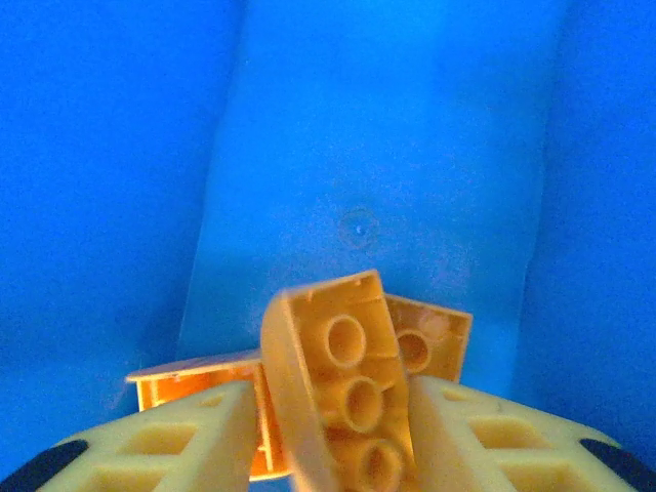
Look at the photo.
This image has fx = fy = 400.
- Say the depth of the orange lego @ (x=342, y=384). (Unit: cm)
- Roughly 9 centimeters.
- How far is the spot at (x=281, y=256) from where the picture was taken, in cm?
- Around 15 centimeters.
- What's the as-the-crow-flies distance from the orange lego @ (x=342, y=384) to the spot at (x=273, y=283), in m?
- It comes to 0.07 meters.
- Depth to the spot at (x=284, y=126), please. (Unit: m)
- Depth: 0.16 meters.
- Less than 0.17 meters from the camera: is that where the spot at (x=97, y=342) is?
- yes
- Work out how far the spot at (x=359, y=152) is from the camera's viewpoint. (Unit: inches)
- It's 6 inches away.
